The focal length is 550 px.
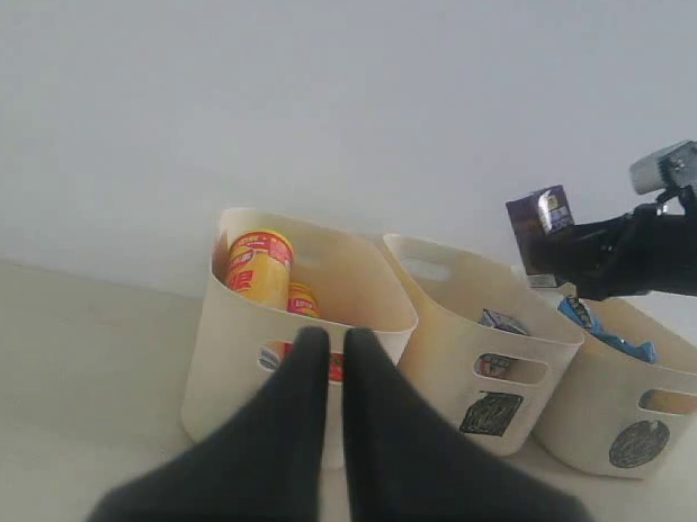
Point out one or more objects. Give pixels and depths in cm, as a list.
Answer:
- triangle bin (223, 365): 42.3 cm

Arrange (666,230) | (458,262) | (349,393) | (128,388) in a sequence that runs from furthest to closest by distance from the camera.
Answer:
1. (458,262)
2. (128,388)
3. (666,230)
4. (349,393)

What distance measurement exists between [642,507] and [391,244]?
0.378 metres

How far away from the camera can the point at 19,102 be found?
578 millimetres

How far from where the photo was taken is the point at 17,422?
429 millimetres

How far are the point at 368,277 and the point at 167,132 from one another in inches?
10.87

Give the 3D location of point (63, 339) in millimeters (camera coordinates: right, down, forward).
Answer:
(-277, 76, 545)

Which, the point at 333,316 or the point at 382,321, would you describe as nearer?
the point at 382,321

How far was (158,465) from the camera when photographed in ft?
1.414

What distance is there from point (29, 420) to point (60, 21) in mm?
385

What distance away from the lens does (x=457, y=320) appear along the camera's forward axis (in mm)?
501

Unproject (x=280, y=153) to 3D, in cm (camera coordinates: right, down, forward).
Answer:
(-7.9, -12.6, 64.3)

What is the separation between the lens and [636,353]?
585 mm

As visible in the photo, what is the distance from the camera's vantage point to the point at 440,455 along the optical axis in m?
0.066

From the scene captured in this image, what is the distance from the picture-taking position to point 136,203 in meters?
0.641

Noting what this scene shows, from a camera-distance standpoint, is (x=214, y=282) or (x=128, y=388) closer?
(x=214, y=282)

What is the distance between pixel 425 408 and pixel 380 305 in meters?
0.471

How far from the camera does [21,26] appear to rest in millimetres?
549
